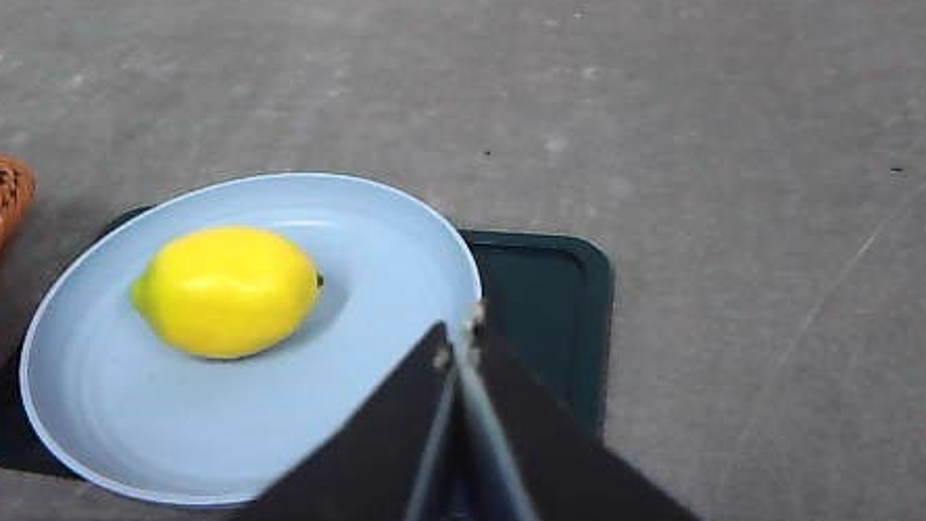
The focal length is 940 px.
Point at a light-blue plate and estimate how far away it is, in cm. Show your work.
Location: (159, 424)
Endpoints: (66, 462), (393, 190)
Apparent size = √((393 − 66)² + (462 − 190)²) = 425 px
True size ≈ 19.5 cm
Distance from the camera = focal length × true size ÷ apparent size = 940 × 19.5 ÷ 425 = 43.1 cm
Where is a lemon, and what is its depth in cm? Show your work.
Location: (224, 292)
Endpoints: (152, 327), (303, 252)
Apparent size = √((303 − 152)² + (327 − 252)²) = 169 px
True size ≈ 7.0 cm
Distance from the camera = focal length × true size ÷ apparent size = 940 × 7.0 ÷ 169 = 38.9 cm
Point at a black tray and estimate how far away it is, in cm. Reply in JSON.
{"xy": [545, 282], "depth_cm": 45.9}
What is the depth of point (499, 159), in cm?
54.9
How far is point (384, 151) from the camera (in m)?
0.563
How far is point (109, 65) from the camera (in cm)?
66.0
